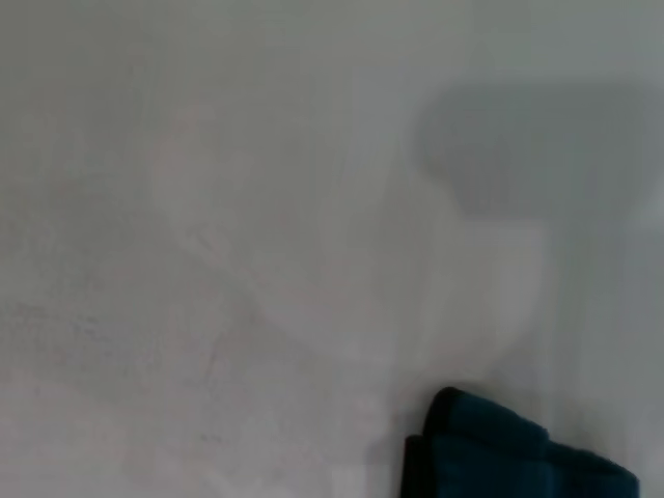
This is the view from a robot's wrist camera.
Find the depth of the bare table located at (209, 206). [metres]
0.249

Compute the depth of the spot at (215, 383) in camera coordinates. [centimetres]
23.6

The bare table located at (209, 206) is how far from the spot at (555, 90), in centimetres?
15.2

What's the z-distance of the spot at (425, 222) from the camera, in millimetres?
252

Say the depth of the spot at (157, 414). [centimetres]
23.3

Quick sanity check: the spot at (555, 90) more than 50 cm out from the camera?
No

